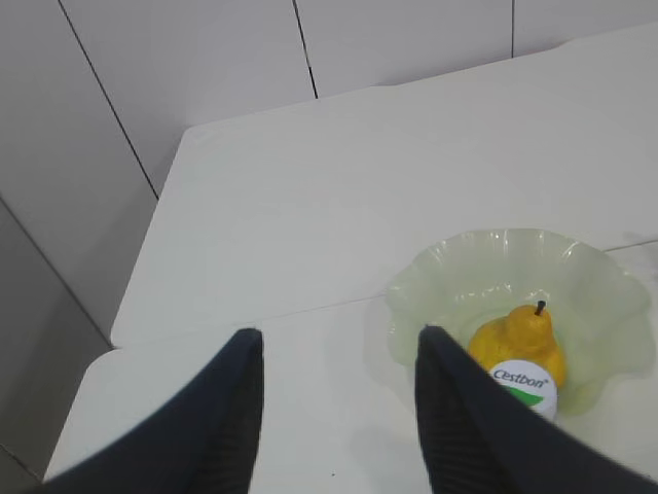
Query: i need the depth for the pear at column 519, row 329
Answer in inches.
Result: Relative to the camera, the pear at column 519, row 329 sits at a depth of 15.2 in.
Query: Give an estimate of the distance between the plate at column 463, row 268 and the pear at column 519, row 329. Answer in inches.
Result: The segment joining the plate at column 463, row 268 and the pear at column 519, row 329 has a length of 5.4 in.
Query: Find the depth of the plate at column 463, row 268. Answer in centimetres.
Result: From where the picture was taken, the plate at column 463, row 268 is about 51.8 cm away.
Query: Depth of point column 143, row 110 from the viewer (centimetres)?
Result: In this image, the depth of point column 143, row 110 is roughly 102.9 cm.
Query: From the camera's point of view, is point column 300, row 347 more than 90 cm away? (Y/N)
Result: N
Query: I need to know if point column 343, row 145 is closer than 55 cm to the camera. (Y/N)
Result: N
